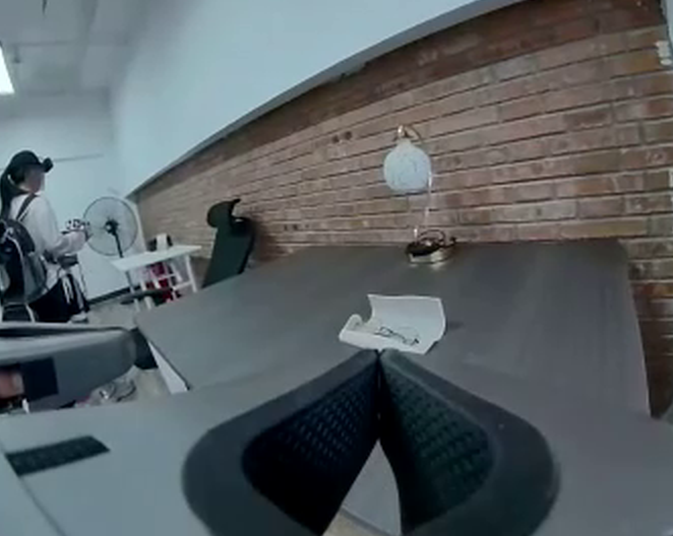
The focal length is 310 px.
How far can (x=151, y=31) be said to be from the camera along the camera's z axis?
2009 millimetres

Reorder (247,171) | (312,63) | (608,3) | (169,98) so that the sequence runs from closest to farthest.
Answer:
1. (608,3)
2. (312,63)
3. (247,171)
4. (169,98)

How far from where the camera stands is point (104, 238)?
4.07 meters

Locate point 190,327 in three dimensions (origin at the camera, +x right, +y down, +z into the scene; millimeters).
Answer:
(-377, 160, 783)

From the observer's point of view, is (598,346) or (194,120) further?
(194,120)

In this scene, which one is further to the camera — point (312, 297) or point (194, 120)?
point (194, 120)

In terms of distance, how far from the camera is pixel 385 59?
0.89 m

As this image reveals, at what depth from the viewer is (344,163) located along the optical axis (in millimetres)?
1188

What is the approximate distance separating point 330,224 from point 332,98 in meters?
0.55

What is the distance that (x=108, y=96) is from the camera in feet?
12.74

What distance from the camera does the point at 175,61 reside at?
1759 millimetres

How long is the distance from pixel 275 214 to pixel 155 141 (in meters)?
1.72

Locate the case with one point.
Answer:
[395,323]

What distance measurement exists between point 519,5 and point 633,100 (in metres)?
0.40

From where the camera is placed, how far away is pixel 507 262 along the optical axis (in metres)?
0.70

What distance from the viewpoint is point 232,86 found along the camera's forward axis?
1.34 metres

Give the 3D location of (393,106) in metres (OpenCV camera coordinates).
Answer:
(0.186, -0.551, 0.939)

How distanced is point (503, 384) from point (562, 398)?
0.244ft
